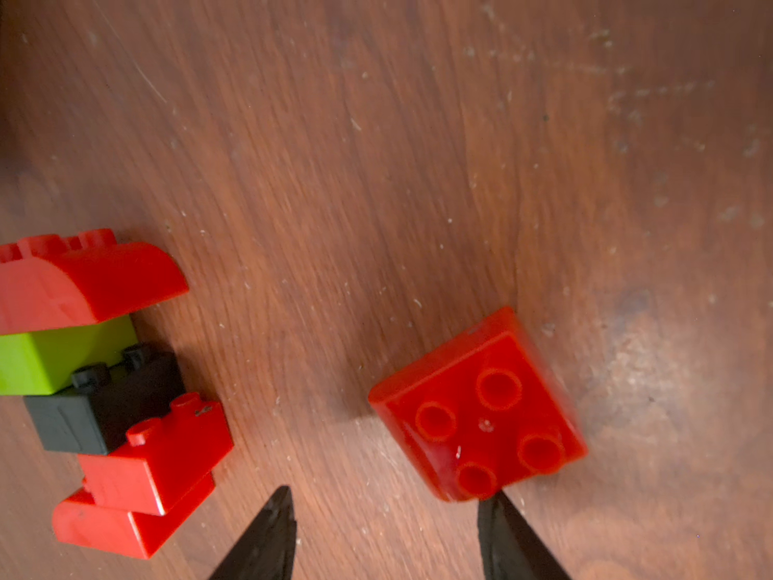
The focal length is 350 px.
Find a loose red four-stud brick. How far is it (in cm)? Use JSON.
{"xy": [475, 428], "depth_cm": 8.0}
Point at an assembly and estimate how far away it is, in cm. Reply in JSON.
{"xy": [97, 390], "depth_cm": 10.8}
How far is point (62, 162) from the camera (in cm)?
12.2
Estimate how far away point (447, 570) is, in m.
0.122
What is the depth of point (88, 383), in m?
0.109
